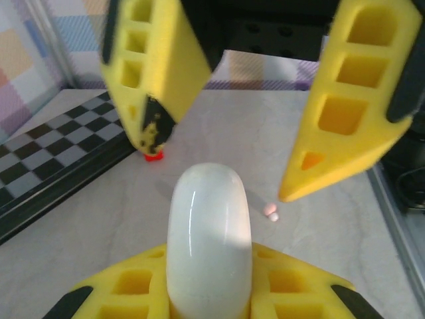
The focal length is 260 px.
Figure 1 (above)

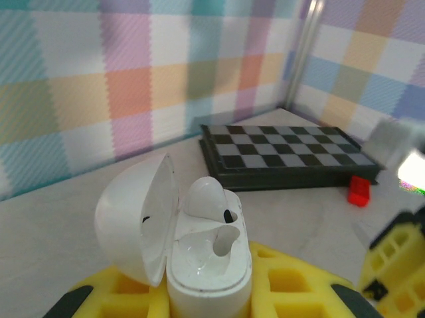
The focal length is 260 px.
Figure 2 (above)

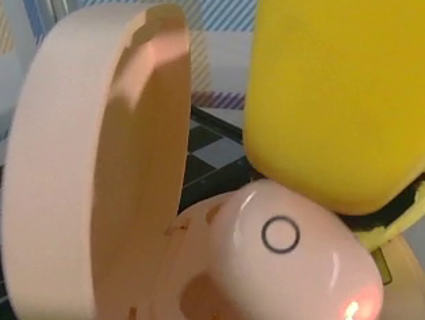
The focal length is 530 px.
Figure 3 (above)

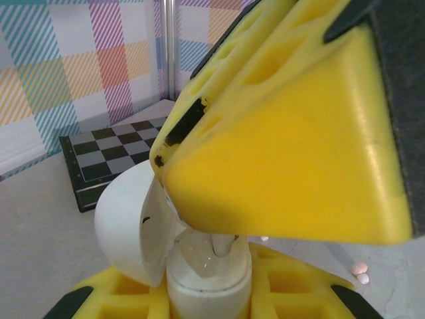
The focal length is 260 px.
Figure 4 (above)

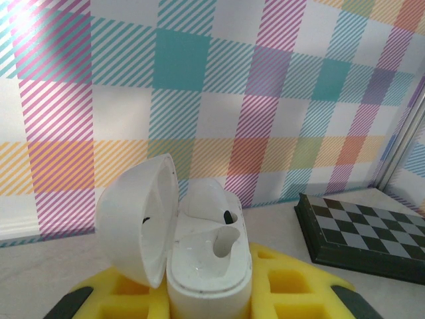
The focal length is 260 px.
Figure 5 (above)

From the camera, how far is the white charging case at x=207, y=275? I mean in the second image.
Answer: 57 mm.
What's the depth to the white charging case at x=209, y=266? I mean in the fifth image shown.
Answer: 61 mm.
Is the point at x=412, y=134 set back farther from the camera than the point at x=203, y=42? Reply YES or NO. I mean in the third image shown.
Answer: NO.
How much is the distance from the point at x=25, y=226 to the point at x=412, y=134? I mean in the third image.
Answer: 36 mm.
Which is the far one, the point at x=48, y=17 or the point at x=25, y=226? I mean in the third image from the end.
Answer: The point at x=48, y=17.
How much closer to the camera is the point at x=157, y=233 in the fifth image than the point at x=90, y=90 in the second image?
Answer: 360 mm.
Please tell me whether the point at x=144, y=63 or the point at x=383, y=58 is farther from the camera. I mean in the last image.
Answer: The point at x=383, y=58.
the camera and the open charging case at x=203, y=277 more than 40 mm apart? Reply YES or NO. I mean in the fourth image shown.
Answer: YES.
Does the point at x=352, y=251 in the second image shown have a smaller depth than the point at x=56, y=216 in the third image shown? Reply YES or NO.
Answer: NO.
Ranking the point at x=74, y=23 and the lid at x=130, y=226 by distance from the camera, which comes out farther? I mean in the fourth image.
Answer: The point at x=74, y=23.
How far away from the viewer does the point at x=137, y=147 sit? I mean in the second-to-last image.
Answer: 472 mm.
